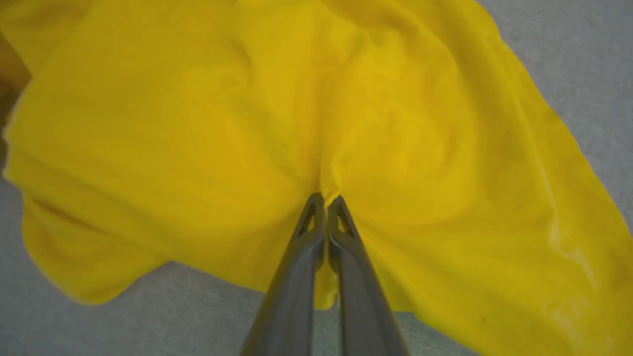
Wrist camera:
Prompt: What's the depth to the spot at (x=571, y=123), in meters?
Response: About 0.124 meters.

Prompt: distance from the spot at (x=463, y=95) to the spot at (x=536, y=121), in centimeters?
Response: Around 4.1 centimeters, point to point.

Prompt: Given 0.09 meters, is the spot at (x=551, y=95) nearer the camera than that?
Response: no

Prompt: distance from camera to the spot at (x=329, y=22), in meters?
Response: Its depth is about 0.113 meters.

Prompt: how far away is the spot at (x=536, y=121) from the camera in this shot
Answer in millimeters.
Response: Estimated at 116 millimeters.

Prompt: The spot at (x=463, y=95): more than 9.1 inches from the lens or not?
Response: no

